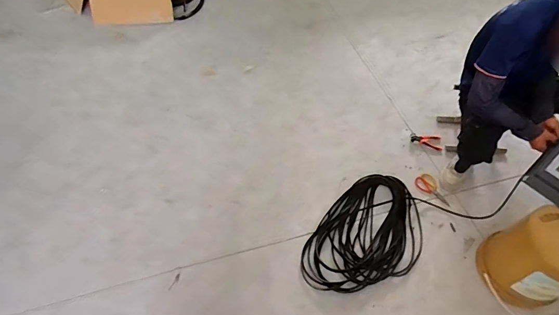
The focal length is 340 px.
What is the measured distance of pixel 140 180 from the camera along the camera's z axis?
1.644 m

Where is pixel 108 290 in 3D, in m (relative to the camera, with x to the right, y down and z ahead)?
(-0.687, 0.536, 1.383)

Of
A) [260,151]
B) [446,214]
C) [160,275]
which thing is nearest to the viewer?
[160,275]

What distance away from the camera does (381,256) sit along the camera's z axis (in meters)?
1.488

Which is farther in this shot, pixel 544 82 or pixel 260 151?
pixel 260 151

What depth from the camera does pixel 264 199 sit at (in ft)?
5.522

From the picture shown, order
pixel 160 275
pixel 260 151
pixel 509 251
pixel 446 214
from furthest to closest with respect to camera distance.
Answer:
pixel 260 151, pixel 446 214, pixel 160 275, pixel 509 251

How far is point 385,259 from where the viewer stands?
1.481m

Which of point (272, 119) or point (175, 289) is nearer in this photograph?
point (175, 289)

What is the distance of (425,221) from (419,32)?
141.8 cm

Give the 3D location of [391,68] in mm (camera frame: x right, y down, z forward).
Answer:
(719, -572, 2210)

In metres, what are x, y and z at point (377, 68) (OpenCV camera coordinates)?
(0.628, -0.567, 2.206)

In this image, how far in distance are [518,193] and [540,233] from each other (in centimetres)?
35.1

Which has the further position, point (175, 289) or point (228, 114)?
point (228, 114)

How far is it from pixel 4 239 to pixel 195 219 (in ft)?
2.430

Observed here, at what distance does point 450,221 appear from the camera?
1589 mm

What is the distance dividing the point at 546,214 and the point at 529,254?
158 millimetres

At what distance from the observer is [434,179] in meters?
1.716

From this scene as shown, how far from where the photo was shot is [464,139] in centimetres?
141.9

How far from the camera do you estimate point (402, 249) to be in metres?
1.513

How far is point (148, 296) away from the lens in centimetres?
138.3

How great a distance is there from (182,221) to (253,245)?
0.339 m

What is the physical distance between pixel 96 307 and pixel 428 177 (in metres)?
1.582
